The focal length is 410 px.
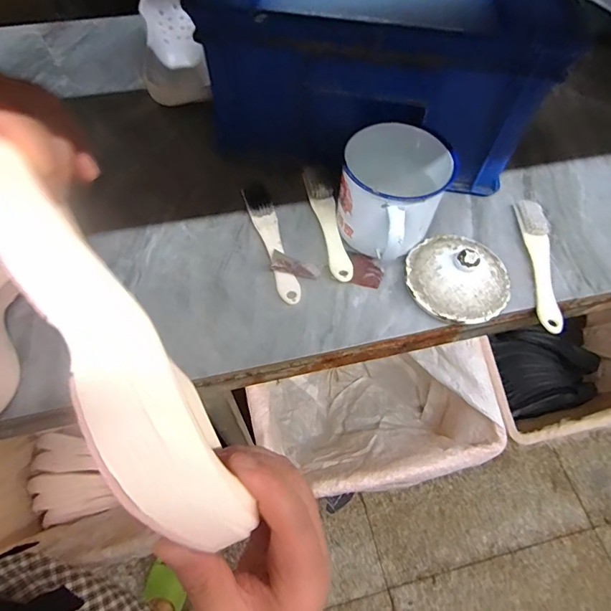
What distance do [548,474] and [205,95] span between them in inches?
54.40

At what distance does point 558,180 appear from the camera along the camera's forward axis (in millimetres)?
507

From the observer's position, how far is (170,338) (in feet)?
1.254

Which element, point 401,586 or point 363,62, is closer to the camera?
point 363,62

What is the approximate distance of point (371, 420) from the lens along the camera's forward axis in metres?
1.038

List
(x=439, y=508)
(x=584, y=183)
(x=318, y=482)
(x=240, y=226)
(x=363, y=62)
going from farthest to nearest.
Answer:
(x=439, y=508) > (x=318, y=482) > (x=584, y=183) > (x=240, y=226) > (x=363, y=62)

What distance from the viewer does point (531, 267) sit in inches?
17.17

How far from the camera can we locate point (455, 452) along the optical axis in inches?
30.67

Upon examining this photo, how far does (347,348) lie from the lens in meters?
0.391

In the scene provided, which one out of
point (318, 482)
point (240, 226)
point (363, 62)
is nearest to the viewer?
point (363, 62)

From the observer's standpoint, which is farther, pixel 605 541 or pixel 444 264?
pixel 605 541

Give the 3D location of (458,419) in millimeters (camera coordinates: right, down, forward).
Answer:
(318, 238, 853)

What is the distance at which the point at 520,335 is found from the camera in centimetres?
104.8

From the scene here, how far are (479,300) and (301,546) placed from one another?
0.945ft

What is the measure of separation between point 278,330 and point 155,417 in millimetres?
229

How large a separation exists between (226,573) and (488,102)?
44.6 cm

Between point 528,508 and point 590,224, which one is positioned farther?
point 528,508

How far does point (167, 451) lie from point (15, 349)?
0.967ft

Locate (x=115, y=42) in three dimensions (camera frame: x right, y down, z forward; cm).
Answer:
(-29.4, -40.6, 63.4)

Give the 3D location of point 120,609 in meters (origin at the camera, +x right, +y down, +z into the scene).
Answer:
(-0.266, 0.437, 0.589)

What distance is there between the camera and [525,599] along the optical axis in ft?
3.609

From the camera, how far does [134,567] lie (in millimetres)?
1116

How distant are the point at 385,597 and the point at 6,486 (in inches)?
37.99
